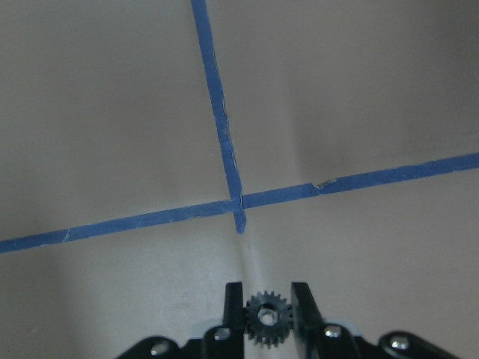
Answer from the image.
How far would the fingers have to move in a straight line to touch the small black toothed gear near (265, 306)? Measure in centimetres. 0.5 cm
